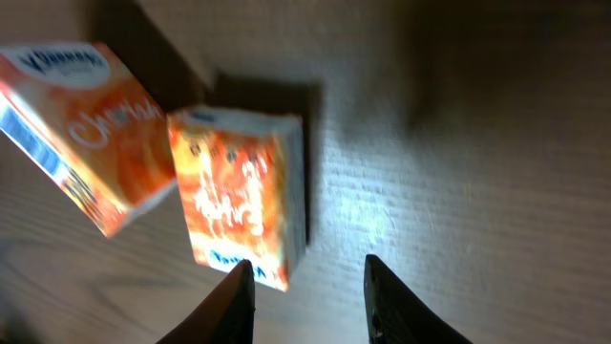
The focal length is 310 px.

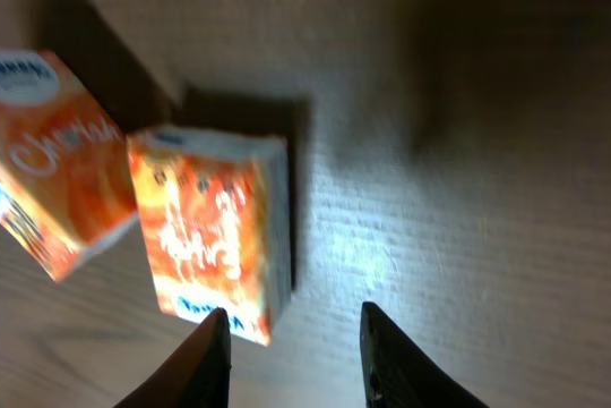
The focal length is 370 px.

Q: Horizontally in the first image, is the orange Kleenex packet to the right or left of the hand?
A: Left
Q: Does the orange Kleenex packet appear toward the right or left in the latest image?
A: Left
